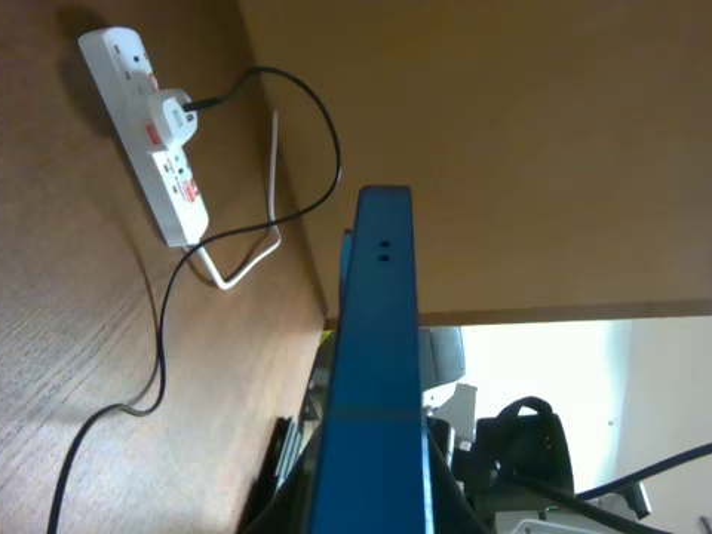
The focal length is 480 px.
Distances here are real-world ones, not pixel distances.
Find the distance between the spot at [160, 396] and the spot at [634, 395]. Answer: 3.501 m
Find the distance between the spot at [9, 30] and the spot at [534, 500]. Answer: 0.470 m
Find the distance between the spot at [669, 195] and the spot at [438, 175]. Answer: 0.392 m
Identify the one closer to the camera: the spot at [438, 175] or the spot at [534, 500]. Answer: The spot at [534, 500]
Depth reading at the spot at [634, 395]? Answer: 3.173 m
